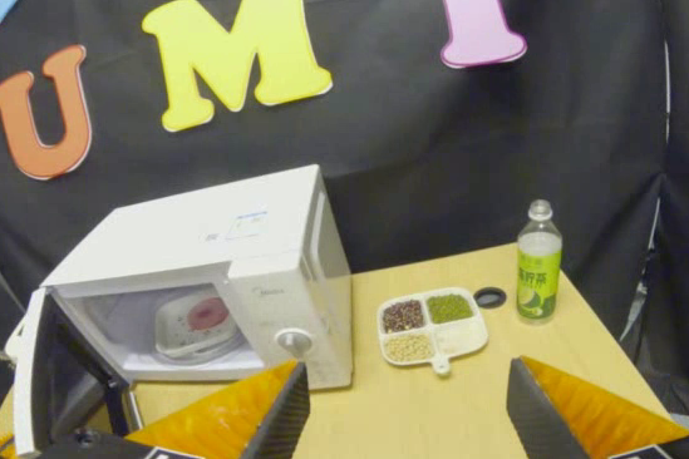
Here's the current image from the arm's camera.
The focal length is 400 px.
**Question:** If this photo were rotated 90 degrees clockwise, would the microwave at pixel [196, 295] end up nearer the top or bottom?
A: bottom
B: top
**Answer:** B

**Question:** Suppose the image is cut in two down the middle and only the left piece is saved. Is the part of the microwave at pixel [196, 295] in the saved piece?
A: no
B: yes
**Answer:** B

